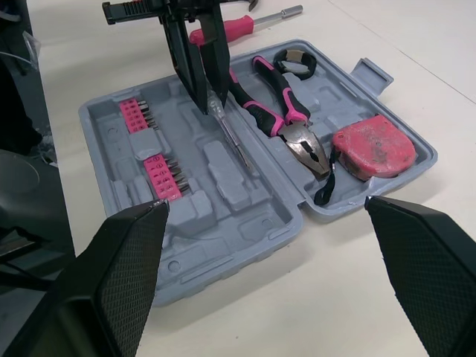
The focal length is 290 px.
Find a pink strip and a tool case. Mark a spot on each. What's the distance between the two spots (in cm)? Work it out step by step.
Pink strip: pixel (159, 174), depth ≈ 22.6 cm
Tool case: pixel (236, 215), depth ≈ 22.2 cm
Gap across the image ≈ 6.7 cm
Depth gap = 22.6 − 22.2 = 0.4 cm
Straight-line distance = √(gap across the image² + depth gap²) = √(6.7² + 0.4²) = 6.7 cm
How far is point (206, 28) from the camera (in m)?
0.230
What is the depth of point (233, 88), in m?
0.283
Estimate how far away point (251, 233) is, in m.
0.212
